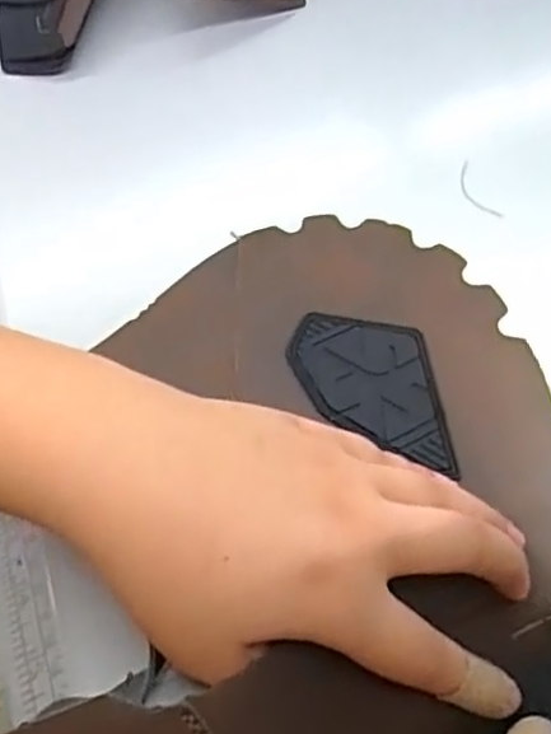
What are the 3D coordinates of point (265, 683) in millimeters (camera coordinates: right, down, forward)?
(-4, 99, 251)

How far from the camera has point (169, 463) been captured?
0.746 ft

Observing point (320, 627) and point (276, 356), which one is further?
point (276, 356)

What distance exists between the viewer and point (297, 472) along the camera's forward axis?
246 mm

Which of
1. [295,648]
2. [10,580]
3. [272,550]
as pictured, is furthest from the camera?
[10,580]

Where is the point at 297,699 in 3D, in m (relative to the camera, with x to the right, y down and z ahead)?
(0.006, 0.105, 0.254)

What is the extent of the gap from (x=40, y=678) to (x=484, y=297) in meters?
0.239

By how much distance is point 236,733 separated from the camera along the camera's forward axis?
0.804ft

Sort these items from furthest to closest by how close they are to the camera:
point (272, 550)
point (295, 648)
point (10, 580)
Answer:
point (10, 580), point (295, 648), point (272, 550)

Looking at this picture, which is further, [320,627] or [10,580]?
[10,580]

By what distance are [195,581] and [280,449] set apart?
50 mm

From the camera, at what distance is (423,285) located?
346 mm

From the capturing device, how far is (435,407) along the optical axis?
0.318 metres

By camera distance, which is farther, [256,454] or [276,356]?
[276,356]

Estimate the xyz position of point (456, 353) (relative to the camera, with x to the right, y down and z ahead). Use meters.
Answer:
(0.076, -0.007, 0.330)

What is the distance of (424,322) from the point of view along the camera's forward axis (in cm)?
33.7

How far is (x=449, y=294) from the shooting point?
1.135ft

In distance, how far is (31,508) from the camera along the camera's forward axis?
0.743ft

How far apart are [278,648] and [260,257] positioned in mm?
171

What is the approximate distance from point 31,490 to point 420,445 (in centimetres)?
15.6

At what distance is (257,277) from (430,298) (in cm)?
7.8

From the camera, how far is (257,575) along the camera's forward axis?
0.226 metres

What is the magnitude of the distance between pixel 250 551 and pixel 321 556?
2.2 centimetres
